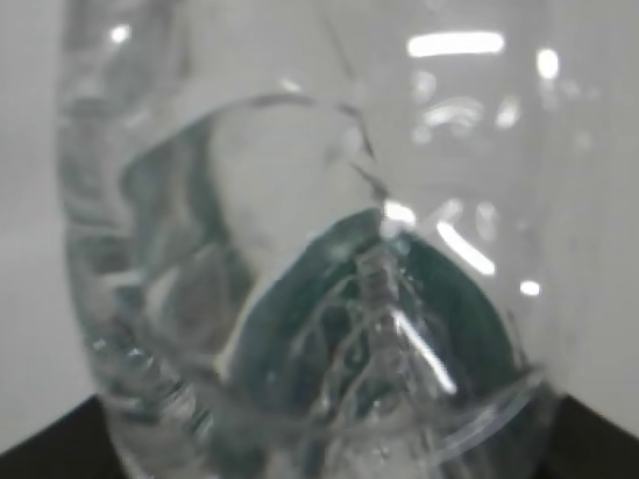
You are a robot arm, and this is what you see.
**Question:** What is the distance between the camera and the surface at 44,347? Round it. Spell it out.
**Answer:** Twenty-five centimetres

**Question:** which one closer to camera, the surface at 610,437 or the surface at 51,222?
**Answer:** The surface at 610,437

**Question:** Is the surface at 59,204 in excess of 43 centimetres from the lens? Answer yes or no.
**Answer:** No

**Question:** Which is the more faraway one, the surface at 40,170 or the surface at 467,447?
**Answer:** The surface at 40,170

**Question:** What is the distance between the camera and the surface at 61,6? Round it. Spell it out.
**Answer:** Twenty-seven centimetres

